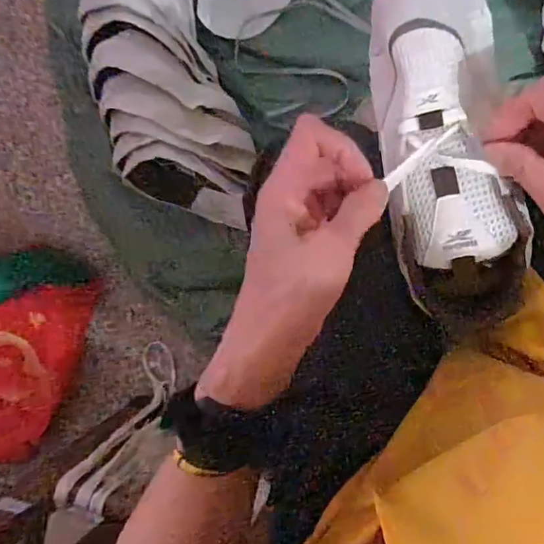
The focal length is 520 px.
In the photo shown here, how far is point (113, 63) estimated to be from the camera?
2.438 ft

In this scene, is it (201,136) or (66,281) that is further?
(66,281)

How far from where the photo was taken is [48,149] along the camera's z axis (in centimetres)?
103.9

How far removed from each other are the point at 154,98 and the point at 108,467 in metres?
0.499

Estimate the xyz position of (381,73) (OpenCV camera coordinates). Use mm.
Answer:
(78, -138, 349)

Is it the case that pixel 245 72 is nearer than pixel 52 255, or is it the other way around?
pixel 245 72

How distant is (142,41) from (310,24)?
0.808 feet

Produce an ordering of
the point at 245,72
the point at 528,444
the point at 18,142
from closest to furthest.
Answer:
the point at 528,444 < the point at 245,72 < the point at 18,142

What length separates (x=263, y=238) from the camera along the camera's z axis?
288 millimetres

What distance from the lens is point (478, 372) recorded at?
350 millimetres

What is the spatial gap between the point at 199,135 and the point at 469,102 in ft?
1.600

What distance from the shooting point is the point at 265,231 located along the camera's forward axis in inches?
11.37

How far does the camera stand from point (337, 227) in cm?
28.6

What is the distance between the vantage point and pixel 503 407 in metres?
0.325

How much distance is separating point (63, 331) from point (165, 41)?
56.7 centimetres

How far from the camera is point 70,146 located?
40.73 inches

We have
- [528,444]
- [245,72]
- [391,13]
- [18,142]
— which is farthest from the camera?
[18,142]

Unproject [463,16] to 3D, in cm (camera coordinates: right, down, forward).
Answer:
(12.6, -16.7, 31.9)

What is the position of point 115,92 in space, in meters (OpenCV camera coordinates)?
(-0.198, -0.241, 0.749)

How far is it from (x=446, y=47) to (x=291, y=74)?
1.792 ft

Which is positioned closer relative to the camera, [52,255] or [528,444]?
[528,444]

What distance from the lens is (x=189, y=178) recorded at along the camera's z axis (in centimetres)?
77.8

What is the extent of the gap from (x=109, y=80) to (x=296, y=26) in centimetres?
28.2
